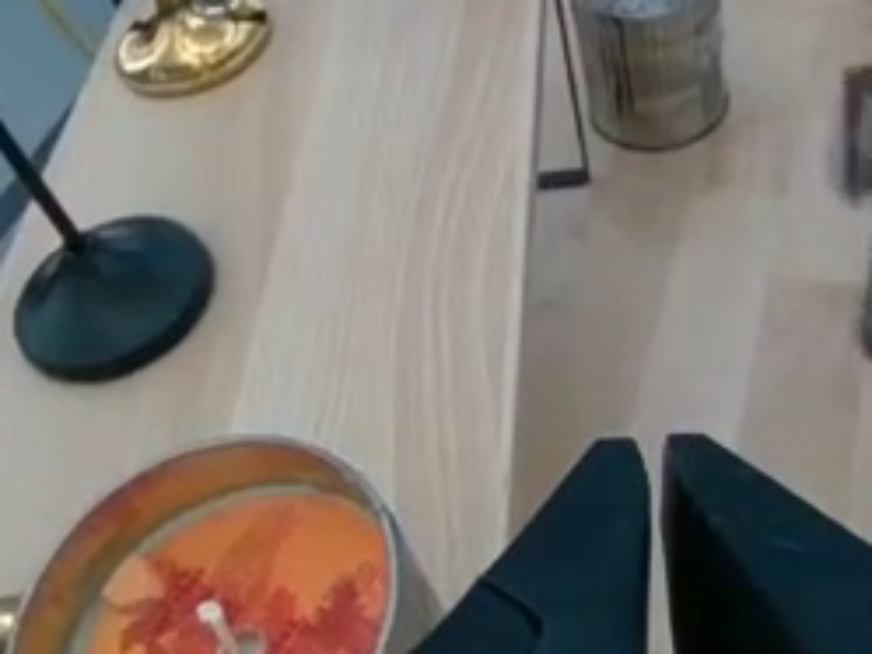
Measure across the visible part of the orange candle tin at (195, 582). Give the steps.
True size ~ 7.6 cm
Edges: (36, 582), (425, 582)
Size in pixels = 425 - 36 = 389 px
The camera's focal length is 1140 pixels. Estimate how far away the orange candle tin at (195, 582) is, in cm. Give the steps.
Depth = focal length * true size / size in pixels = 1140 * 7.6 / 389 = 22.3 cm
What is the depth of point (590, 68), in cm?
59.4
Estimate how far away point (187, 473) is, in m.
0.231
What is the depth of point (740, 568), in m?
0.078
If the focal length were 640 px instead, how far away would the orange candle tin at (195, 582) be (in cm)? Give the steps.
Depth = focal length * true size / size in pixels = 640 * 7.6 / 389 = 12.5 cm
